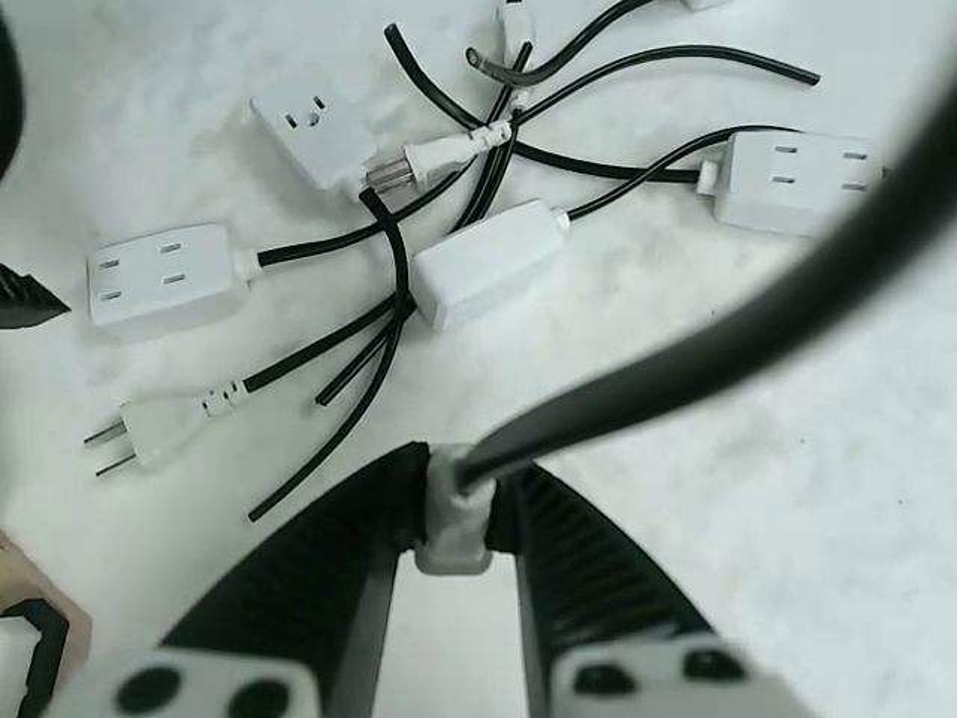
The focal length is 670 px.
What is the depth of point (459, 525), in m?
0.12
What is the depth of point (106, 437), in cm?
22.7
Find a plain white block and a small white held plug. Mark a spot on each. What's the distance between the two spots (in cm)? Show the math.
Plain white block: at (486, 262), depth ≈ 20.8 cm
Small white held plug: at (452, 524), depth ≈ 12.2 cm
Difference across the image ≈ 6.0 cm
Depth difference = 20.8 − 12.2 = 8.6 cm
Straight-line distance = √(difference across the image² + depth difference²) = √(6.0² + 8.6²) = 10.5 cm
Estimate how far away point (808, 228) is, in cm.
22.7
